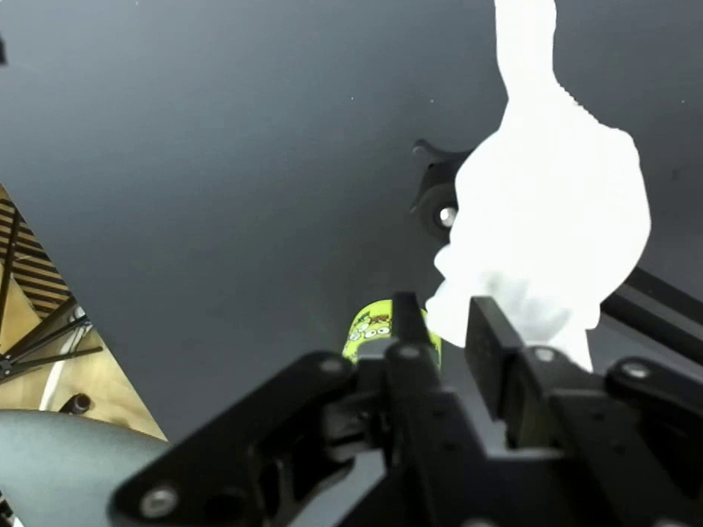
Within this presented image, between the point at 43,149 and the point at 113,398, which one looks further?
the point at 113,398

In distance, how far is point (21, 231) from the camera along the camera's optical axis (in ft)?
4.28

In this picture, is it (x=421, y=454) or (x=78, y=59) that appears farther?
(x=78, y=59)

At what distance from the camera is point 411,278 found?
19.05 inches

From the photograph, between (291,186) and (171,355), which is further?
(171,355)

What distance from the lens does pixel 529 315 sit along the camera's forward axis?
0.583 ft

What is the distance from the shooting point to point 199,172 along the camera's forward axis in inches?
18.43

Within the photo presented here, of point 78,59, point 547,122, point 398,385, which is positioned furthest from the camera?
point 78,59

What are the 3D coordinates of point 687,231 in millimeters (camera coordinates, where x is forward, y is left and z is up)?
(428, -260, 25)

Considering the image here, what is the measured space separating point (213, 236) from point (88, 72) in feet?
0.54

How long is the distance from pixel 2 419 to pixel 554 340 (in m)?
1.28

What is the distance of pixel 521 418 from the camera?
5.02 inches

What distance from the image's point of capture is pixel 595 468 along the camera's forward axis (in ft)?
0.28

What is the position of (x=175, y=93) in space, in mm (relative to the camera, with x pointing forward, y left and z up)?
(439, 141, 135)

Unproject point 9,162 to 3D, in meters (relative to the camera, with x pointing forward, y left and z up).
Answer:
(0.491, 0.307, 0.090)

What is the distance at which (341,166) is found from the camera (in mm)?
446

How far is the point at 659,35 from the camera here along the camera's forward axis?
14.51 inches

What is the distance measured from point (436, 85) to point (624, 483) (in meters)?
0.36

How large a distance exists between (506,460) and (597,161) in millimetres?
112

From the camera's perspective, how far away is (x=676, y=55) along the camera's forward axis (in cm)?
37.3

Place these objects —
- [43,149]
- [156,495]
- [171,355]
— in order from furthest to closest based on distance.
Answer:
[171,355]
[43,149]
[156,495]

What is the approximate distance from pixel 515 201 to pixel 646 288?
0.07 m
